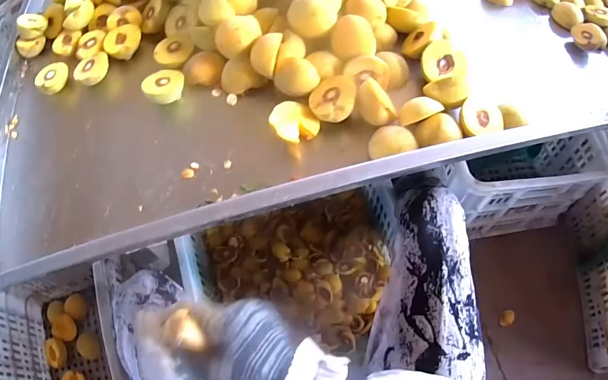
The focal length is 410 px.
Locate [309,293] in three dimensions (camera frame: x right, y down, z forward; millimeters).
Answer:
(8, 171, 669)

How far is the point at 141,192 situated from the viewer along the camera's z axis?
51.6 centimetres

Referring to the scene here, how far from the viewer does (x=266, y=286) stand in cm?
71.8

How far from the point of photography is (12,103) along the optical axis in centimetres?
61.8

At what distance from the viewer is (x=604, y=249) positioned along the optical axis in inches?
27.55

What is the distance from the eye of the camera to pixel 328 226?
29.41 inches

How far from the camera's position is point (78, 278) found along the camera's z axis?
83.4 cm

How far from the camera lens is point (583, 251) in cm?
79.2

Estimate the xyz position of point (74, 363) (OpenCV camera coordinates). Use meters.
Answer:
(-0.529, 0.375, 0.773)

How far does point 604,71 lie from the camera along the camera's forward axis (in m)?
0.597

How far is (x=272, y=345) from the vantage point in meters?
0.330

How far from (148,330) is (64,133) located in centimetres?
41.5

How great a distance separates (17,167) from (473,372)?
73.9cm

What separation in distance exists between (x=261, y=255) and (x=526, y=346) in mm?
595

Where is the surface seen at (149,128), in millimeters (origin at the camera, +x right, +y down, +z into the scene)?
(-226, -93, 572)
